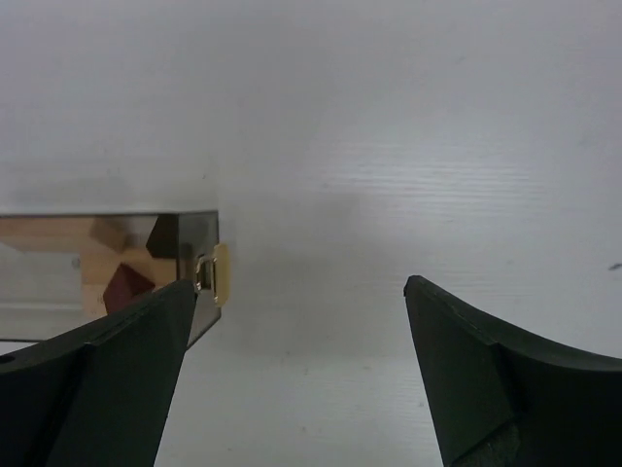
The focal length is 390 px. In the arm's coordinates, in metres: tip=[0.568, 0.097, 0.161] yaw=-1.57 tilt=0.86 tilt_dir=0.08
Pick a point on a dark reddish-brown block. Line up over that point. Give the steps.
Dark reddish-brown block: pixel (126, 284)
Going straight down, the gripper lands at: (321, 260)
Offset right in the picture ≈ -0.122 m
Offset up in the picture ≈ -0.013 m
Picture right, in the arm's axes = (cos(yaw), sin(yaw)) = (cos(-1.57), sin(-1.57)) = (0.001, -1.000)
Picture up, in the arm's axes = (-sin(yaw), cos(yaw)) = (1.000, 0.001)
Move = offset right × picture right + offset up × picture up = -0.122 × (0.001, -1.000) + (-0.013) × (1.000, 0.001) = (-0.013, 0.122) m
Goal = tip + move = (0.568, 0.097) + (-0.013, 0.122) = (0.555, 0.219) m
Length of the move = √((-0.013)² + 0.122²) = 0.123 m
Lined up to begin with (within 0.02 m)? 0.123 ≥ 0.02, so no
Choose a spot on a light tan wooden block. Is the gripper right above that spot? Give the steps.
Light tan wooden block: pixel (26, 233)
Going straight down, the gripper lands at: (321, 260)
Offset right in the picture ≈ -0.224 m
Offset up in the picture ≈ 0.020 m
Picture right, in the arm's axes = (cos(yaw), sin(yaw)) = (cos(-1.57), sin(-1.57)) = (0.001, -1.000)
Picture up, in the arm's axes = (-sin(yaw), cos(yaw)) = (1.000, 0.001)
Move = offset right × picture right + offset up × picture up = -0.224 × (0.001, -1.000) + 0.020 × (1.000, 0.001) = (0.020, 0.224) m
Goal = tip + move = (0.568, 0.097) + (0.020, 0.224) = (0.588, 0.321) m
Length of the move = √(0.020² + 0.224²) = 0.225 m
Lined up (within 0.02 m)? 0.225 ≥ 0.02, so no
